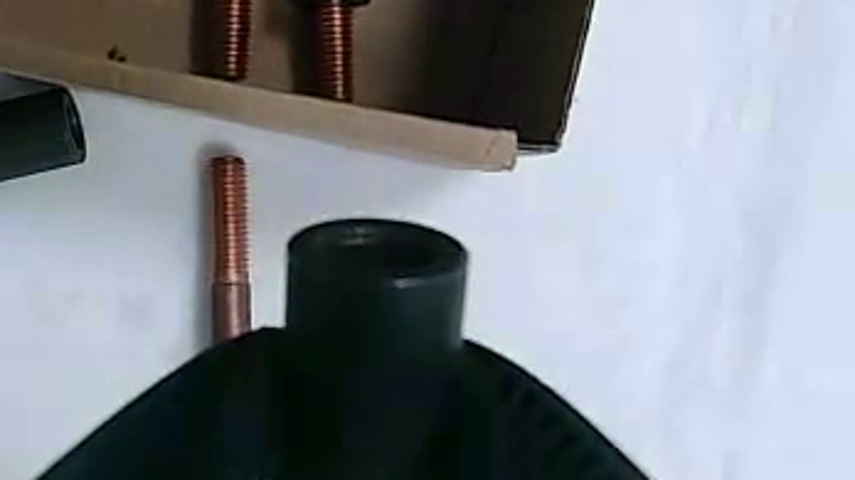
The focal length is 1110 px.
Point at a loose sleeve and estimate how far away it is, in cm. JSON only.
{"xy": [1, 139], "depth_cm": 24.3}
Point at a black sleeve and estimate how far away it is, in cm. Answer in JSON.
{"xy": [370, 461], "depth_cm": 12.7}
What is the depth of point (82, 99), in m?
0.258
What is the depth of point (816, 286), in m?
0.268
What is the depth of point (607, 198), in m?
0.265
